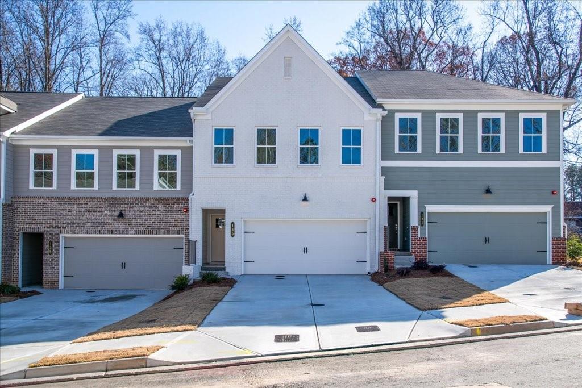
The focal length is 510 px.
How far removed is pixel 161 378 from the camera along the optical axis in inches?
344

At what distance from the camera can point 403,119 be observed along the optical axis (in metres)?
20.9

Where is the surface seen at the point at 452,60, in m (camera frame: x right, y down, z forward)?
(12.29, -10.19, 39.19)

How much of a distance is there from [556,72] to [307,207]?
2285 centimetres

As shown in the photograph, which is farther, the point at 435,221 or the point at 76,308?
the point at 435,221

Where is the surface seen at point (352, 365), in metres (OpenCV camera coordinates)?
(1.08, 3.00, 8.97)

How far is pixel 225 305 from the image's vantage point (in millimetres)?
14562

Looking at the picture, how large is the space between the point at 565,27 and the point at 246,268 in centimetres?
2705

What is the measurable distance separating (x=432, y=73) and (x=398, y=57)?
1534cm

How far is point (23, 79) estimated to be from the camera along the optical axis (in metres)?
36.9

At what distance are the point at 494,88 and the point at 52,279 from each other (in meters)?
20.3

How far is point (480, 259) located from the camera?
2064 centimetres

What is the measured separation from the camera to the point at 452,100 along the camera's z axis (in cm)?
2052

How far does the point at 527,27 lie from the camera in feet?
114

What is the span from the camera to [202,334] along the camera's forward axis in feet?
37.1

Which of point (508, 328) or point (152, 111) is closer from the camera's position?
point (508, 328)

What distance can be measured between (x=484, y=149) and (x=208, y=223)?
11867mm

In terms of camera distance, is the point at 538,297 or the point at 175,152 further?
the point at 175,152

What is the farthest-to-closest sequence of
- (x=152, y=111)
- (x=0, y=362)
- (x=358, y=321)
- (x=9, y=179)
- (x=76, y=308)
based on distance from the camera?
(x=152, y=111) → (x=9, y=179) → (x=76, y=308) → (x=358, y=321) → (x=0, y=362)

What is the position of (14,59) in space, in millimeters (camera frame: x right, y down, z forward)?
(-19187, -9347, 35656)

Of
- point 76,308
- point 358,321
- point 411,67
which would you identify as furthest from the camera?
point 411,67

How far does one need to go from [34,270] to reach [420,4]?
1346 inches

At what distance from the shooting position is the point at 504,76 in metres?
36.6
